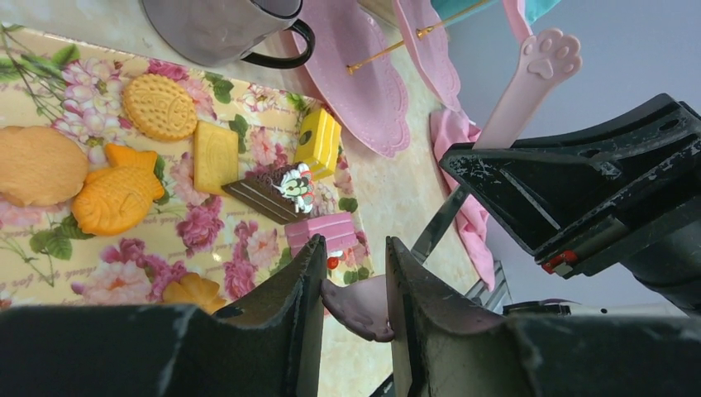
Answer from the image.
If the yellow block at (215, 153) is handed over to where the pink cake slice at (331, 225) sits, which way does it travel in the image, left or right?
Right.

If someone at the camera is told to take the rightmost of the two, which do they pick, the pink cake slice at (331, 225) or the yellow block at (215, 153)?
The pink cake slice.

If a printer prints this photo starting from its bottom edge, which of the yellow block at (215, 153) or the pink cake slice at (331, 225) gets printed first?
The pink cake slice.

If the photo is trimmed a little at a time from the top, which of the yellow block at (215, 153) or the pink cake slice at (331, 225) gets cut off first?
The yellow block.

